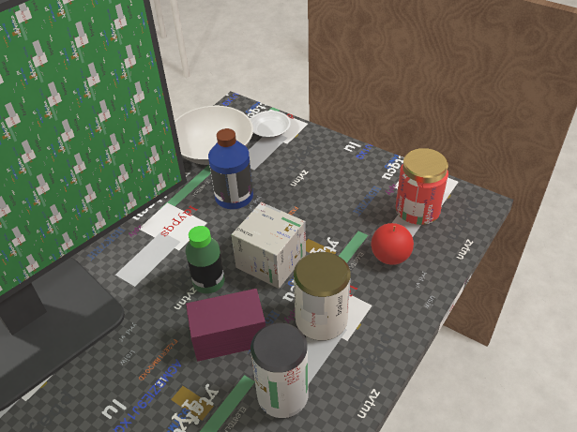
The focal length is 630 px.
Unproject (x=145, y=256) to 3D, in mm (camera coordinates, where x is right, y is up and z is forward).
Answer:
(-224, -63, 982)

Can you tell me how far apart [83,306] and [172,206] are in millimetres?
233

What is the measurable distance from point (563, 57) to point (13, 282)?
3.323ft

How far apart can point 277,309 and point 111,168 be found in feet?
1.001

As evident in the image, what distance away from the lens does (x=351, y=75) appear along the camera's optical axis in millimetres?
1486

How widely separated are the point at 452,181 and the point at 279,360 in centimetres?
52.0

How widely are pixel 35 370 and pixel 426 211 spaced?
611 millimetres

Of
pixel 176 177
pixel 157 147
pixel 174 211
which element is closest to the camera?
pixel 157 147

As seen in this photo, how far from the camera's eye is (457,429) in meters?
1.671

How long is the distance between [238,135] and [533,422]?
1.149m

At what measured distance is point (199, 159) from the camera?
1071 millimetres

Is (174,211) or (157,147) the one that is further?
(174,211)

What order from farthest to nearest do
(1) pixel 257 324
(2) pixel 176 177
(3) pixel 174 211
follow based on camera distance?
(3) pixel 174 211
(2) pixel 176 177
(1) pixel 257 324

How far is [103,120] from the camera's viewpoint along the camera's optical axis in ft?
2.587

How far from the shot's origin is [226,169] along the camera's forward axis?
98.1 cm

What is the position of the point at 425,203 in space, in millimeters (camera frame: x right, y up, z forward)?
(211, 19, 966)

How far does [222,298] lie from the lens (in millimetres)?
847

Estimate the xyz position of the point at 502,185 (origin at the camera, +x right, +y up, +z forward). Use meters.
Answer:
(0.489, 0.071, 1.435)

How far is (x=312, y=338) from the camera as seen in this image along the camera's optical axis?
86.2cm

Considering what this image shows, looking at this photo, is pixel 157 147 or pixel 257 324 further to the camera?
pixel 157 147

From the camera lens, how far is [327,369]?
83.5 centimetres

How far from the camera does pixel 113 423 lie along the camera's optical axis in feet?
2.599
